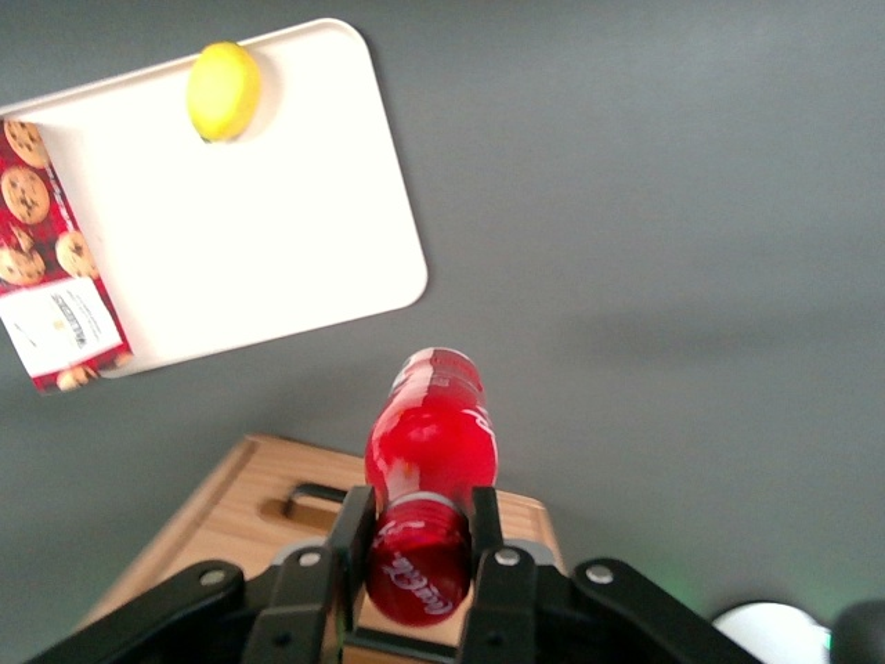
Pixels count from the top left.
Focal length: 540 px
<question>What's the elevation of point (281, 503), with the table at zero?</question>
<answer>It's 11.6 cm up.</answer>
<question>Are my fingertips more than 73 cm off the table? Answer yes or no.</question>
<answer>no</answer>
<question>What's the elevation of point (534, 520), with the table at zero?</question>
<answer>It's 4.6 cm up.</answer>
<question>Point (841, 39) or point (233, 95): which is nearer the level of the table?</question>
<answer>It's point (841, 39).</answer>
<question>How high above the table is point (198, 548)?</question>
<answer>It's 18.3 cm up.</answer>
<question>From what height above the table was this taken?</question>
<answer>The camera is at 52.4 cm.</answer>
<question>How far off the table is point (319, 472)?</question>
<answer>Its height is 5.8 cm.</answer>
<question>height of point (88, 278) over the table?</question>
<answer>Its height is 1.7 cm.</answer>
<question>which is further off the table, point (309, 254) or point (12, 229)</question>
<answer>It's point (12, 229).</answer>
